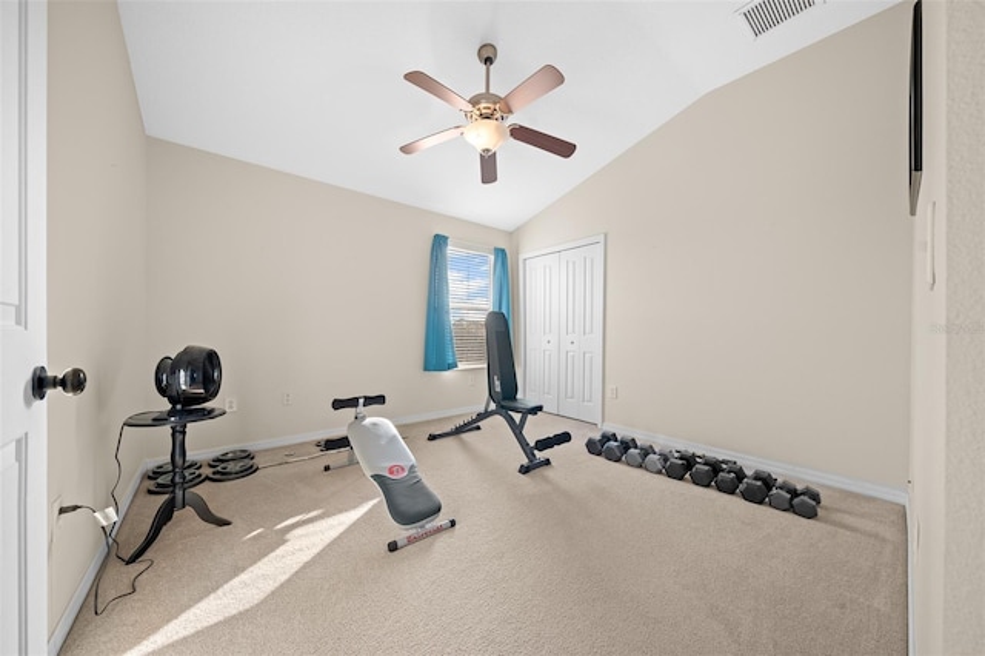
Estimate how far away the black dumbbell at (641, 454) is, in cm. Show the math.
Opposite edges: (624, 453), (654, 453)
Real size ≈ 23.6 cm
Size in pixels = 654 − 624 = 30 px
Focal length ≈ 370 px
Distance from the camera = focal length × real size / size in pixels = 370 × 23.6 / 30 = 291.1 cm
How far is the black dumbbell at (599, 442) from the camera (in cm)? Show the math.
Opposite edges: (586, 449), (617, 437)
Real size ≈ 28.6 cm
Size in pixels = √((617 − 586)² + (449 − 437)²) = 33 px
Distance from the camera = focal length × real size / size in pixels = 370 × 28.6 / 33 = 320.7 cm
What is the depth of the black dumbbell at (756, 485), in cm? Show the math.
Opposite edges: (763, 471), (748, 502)
Real size ≈ 21.2 cm
Size in pixels = √((763 − 748)² + (502 − 471)²) = 34 px
Distance from the camera = focal length × real size / size in pixels = 370 × 21.2 / 34 = 230.7 cm
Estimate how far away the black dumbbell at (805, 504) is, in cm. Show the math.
Opposite edges: (806, 485), (806, 518)
Real size ≈ 19.1 cm
Size in pixels = 518 − 485 = 33 px
Distance from the camera = focal length × real size / size in pixels = 370 × 19.1 / 33 = 214.2 cm
